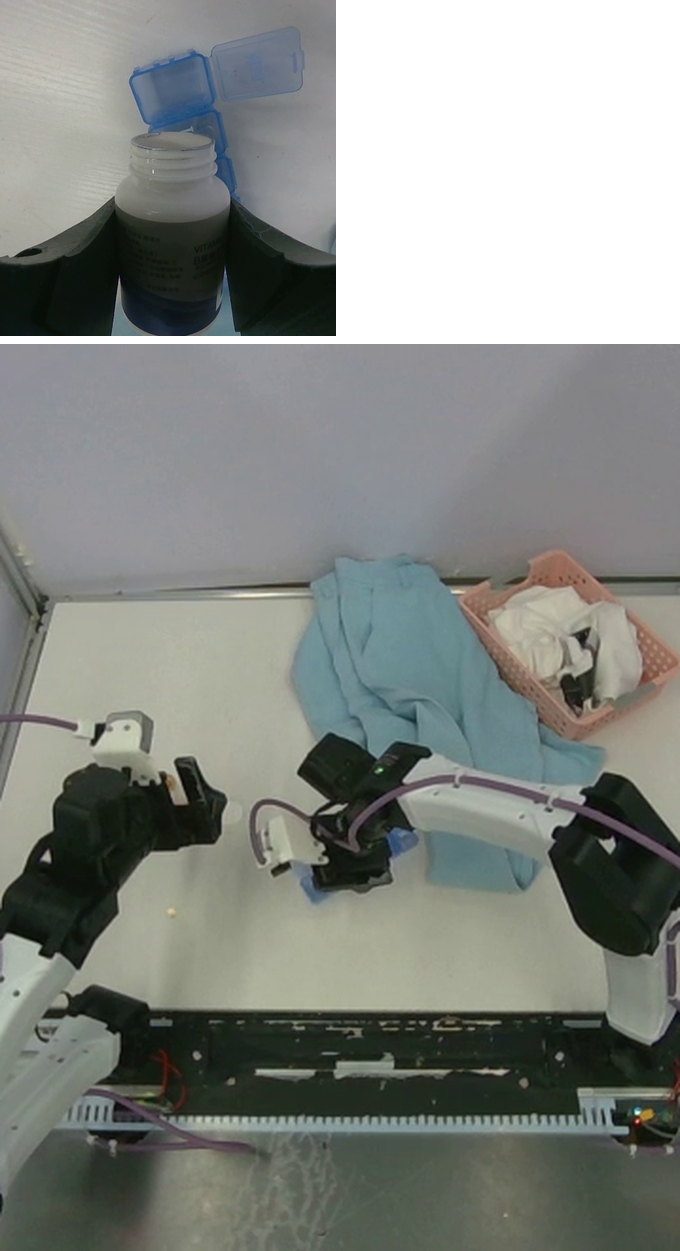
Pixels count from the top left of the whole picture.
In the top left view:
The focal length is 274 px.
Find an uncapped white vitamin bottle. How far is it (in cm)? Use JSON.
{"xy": [171, 203], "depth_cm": 9.8}
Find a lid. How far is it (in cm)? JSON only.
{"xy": [258, 62], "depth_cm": 12.1}
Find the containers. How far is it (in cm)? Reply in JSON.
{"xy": [171, 85], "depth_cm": 13.5}
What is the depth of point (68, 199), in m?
0.19
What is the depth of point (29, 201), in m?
0.19
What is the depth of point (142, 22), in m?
0.14
